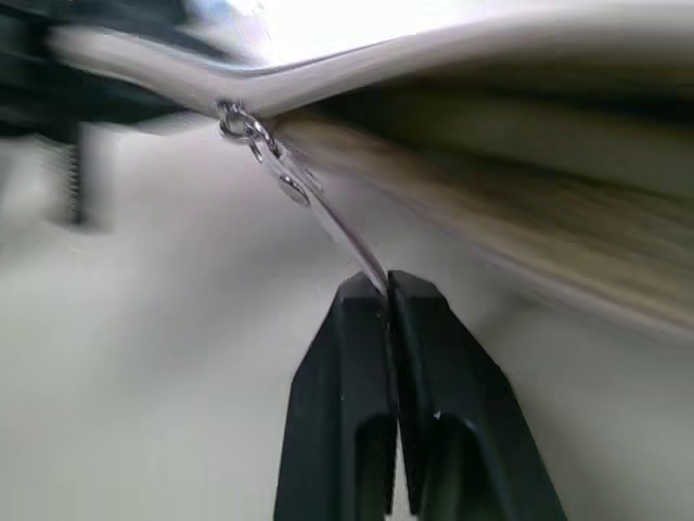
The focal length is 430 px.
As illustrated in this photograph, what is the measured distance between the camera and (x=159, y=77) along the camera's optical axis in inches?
3.87

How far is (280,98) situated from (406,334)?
52 millimetres

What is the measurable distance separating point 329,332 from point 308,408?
0.047 ft

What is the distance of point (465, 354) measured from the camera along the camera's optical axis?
0.220ft

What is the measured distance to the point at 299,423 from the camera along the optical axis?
61 mm

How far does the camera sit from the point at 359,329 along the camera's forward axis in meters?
0.070

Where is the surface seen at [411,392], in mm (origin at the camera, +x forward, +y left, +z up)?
(67, -11, -21)

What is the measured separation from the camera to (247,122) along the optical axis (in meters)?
0.091

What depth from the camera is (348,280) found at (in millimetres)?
84

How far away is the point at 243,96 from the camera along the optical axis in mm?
87

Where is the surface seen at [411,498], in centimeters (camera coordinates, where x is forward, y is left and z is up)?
(6.9, -1.1, -3.9)

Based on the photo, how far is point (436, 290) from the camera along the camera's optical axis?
0.261ft

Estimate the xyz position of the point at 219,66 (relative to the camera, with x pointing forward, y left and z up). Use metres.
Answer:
(0.093, 0.027, 0.042)

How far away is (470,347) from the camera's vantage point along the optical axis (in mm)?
68
